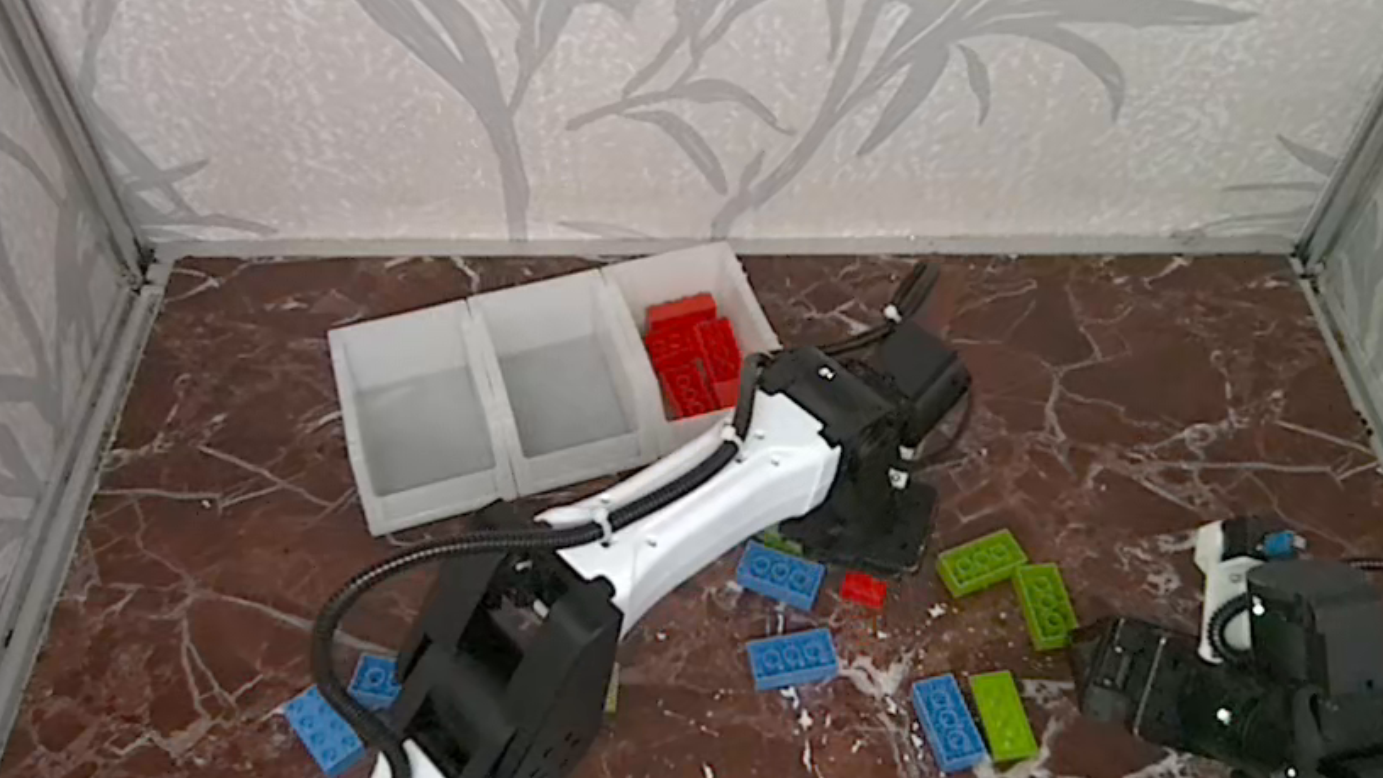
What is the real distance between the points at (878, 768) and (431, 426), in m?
0.477
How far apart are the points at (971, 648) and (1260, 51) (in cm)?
59.4
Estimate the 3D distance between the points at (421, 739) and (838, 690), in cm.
40.8
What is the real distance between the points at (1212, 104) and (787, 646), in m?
0.648
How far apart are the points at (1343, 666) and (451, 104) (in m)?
0.846
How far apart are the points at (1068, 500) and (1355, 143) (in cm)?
46.0
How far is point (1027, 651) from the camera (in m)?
0.959
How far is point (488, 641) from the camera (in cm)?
62.0
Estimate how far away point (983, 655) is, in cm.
95.8
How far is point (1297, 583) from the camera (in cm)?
63.9
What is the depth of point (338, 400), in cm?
102.0
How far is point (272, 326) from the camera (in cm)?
117.8
